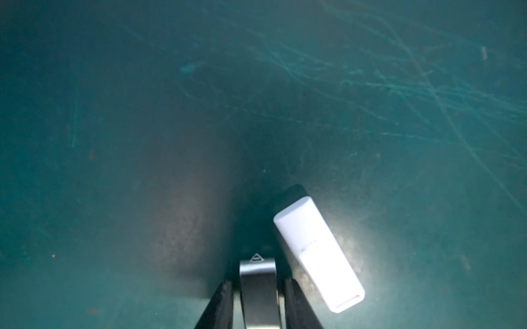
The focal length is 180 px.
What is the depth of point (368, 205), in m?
0.085
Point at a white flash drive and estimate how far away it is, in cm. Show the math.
Pixel: (304, 230)
Opposite edges: (289, 205), (350, 306)
Size in the image = √((350 − 289)² + (306 − 205)²) = 118 px
Physical size ≈ 5.8 cm
Depth = focal length × physical size ÷ size in the image = 180 × 5.8 ÷ 118 = 8.8 cm
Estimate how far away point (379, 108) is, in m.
0.076
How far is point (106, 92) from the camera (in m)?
0.075
